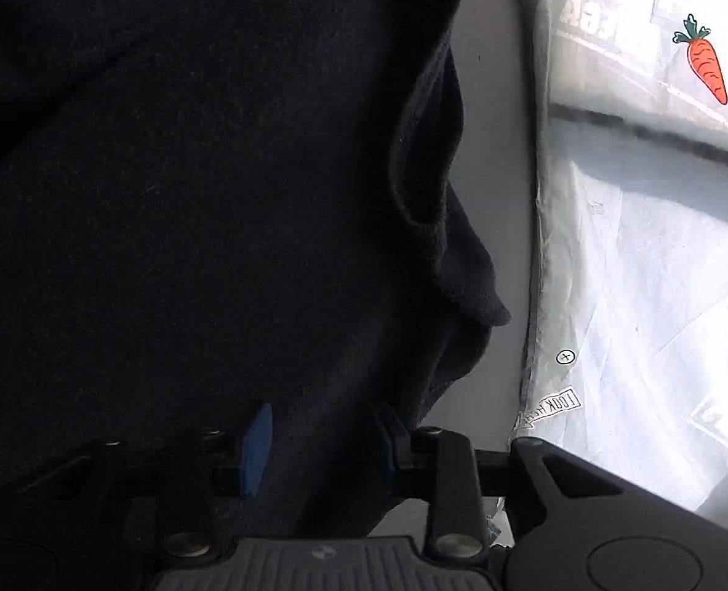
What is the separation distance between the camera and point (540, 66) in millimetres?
367

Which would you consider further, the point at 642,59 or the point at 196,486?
the point at 642,59

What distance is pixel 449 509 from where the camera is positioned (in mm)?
73

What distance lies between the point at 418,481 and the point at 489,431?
56.5 cm

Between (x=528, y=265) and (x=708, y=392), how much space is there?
0.922 feet

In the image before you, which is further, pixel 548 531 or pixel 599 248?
pixel 599 248

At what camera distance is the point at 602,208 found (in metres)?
0.430

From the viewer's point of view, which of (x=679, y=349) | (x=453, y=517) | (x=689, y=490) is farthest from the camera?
(x=689, y=490)

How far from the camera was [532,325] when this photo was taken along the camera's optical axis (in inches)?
23.24

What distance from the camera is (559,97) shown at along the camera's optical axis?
38.2 centimetres

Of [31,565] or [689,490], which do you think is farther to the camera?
[689,490]

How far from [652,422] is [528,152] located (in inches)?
16.27

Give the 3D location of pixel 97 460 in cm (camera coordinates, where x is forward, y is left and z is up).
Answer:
(8.2, 5.6, -3.5)

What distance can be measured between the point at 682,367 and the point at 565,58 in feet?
1.209

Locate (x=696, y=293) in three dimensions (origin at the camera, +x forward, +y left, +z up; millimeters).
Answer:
(389, -348, 4)

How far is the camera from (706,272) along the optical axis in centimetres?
36.7

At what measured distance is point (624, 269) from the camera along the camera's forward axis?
1.482ft

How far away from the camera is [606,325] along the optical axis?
52.6 cm

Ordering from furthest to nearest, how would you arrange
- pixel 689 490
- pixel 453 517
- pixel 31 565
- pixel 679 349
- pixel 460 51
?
pixel 689 490 > pixel 679 349 > pixel 460 51 > pixel 453 517 > pixel 31 565

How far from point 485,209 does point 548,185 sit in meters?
0.114

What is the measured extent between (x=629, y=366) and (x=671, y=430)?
12.0 cm

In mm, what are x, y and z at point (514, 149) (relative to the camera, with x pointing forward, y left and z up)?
(399, -141, 135)

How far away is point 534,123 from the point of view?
41.6 cm
